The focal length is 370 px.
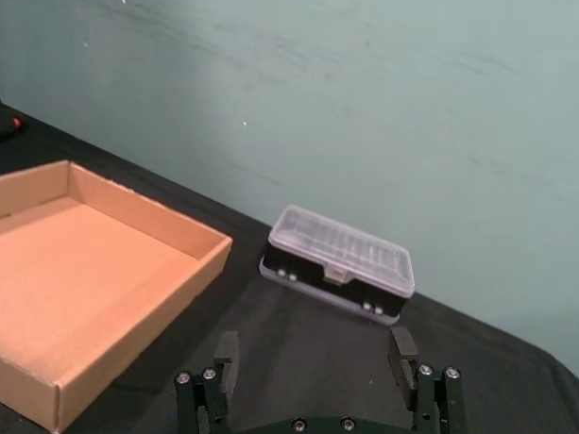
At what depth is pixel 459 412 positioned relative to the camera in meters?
0.12

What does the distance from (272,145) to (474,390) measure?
53.9cm

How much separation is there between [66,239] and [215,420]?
0.962 ft

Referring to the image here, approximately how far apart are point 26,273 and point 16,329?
62mm

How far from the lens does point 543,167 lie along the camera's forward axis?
60.8cm

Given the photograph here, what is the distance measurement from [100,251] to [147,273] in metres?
0.05

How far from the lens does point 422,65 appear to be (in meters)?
0.61

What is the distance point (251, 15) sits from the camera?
0.67 metres

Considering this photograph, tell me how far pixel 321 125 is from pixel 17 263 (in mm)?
532

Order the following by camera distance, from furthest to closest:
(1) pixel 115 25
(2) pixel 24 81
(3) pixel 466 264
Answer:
(2) pixel 24 81
(1) pixel 115 25
(3) pixel 466 264

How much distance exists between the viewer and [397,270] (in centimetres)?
39.0

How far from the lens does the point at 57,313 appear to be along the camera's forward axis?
0.27 m

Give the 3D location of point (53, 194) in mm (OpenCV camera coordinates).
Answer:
(-246, -23, 382)

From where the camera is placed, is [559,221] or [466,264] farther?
[466,264]

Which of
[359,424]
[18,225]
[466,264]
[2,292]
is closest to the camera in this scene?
[359,424]

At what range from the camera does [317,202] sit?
755mm

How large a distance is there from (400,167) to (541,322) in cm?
40.1

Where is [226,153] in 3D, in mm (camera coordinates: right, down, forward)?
(-133, -134, 779)

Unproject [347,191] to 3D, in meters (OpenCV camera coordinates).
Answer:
(0.112, -0.051, 0.727)

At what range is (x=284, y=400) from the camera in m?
0.27

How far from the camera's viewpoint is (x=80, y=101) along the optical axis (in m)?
0.85

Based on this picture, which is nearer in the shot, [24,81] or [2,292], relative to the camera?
[2,292]
